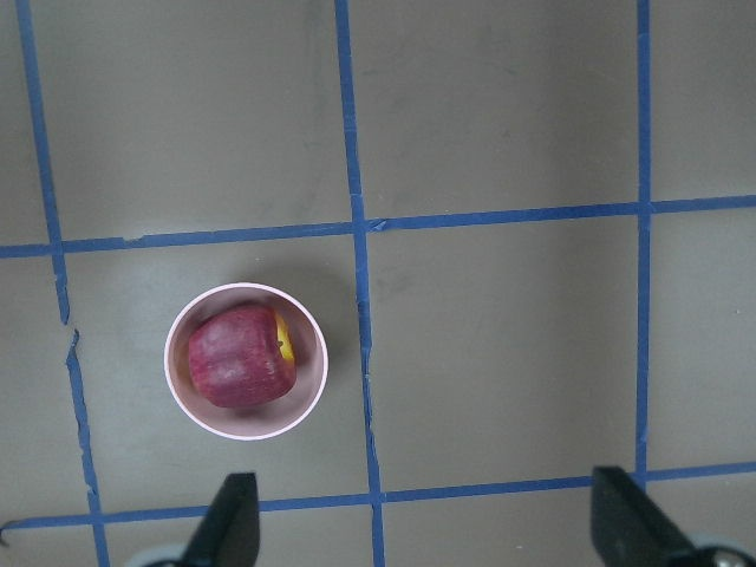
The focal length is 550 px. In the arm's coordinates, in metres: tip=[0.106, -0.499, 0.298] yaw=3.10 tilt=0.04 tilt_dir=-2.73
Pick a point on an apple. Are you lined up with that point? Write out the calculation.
Apple: pixel (242, 366)
Going straight down, the gripper lands at: (383, 324)
Error right in the picture ≈ -0.104 m
Error up in the picture ≈ -0.017 m
Picture right, in the arm's axes = (cos(yaw), sin(yaw)) = (cos(3.10), sin(3.10)) = (-0.999, 0.042)
Picture up, in the arm's axes = (-sin(yaw), cos(yaw)) = (-0.042, -0.999)
Move = error right × picture right + error up × picture up = -0.104 × (-0.999, 0.042) + (-0.017) × (-0.042, -0.999) = (0.105, 0.013) m
Goal = tip + move = (0.106, -0.499) + (0.105, 0.013) = (0.211, -0.486) m
Distance to move = √(0.105² + 0.013²) = 0.106 m
Lined up (within 0.02 m)? 0.106 ≥ 0.02, so no
